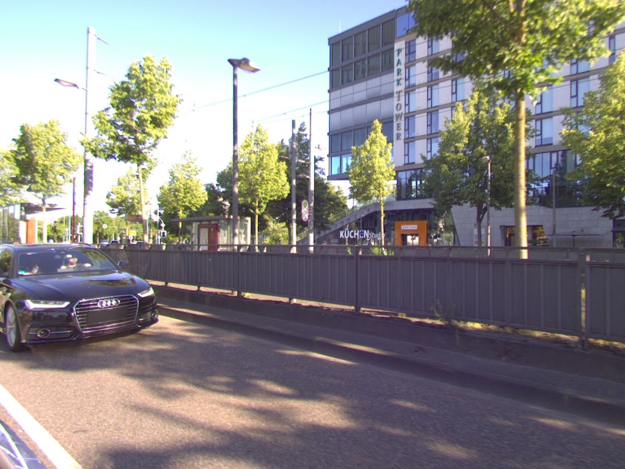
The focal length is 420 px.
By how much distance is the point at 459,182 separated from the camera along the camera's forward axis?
26.3 meters

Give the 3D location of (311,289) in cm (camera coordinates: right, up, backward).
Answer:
(-1, -83, -653)

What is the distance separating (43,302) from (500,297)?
6.45 m

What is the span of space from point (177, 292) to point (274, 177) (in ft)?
61.0

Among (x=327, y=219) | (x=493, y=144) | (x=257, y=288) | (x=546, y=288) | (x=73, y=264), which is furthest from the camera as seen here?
(x=327, y=219)

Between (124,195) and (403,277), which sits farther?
(124,195)

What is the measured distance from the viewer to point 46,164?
18175 millimetres

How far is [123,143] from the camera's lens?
12541mm

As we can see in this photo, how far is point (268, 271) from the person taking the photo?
7.31 meters

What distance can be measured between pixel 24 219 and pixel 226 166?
3135 centimetres

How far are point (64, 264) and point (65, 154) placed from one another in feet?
44.0

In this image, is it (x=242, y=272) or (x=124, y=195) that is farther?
(x=124, y=195)

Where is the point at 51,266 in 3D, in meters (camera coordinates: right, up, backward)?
(-5.09, -0.61, -8.54)

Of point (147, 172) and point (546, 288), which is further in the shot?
point (147, 172)

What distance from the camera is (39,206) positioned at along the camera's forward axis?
65.8ft

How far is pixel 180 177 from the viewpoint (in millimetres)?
33176

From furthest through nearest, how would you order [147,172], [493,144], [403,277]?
[493,144] > [147,172] > [403,277]

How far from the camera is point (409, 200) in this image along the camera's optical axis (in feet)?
155

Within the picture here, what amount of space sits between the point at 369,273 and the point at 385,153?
15844mm

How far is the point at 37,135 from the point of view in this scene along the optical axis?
1851 cm

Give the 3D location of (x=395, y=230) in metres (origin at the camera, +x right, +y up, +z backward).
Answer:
(11.93, 0.48, -59.24)

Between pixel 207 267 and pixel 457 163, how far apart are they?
71.7 feet

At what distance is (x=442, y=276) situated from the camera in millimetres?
4962
